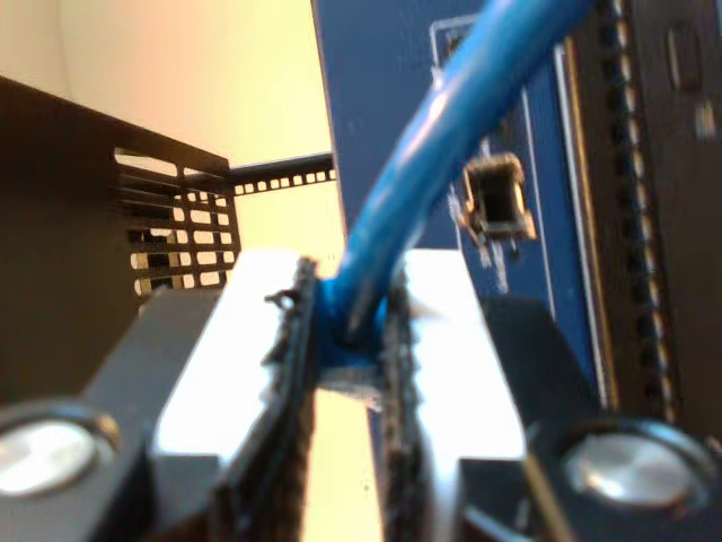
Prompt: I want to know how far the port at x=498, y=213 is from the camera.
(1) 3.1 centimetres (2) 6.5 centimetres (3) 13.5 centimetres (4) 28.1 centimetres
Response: (3) 13.5 centimetres

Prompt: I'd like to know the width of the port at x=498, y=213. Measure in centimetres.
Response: 1.1 centimetres

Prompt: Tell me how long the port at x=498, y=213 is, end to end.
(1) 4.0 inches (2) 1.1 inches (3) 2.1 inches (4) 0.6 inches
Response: (4) 0.6 inches

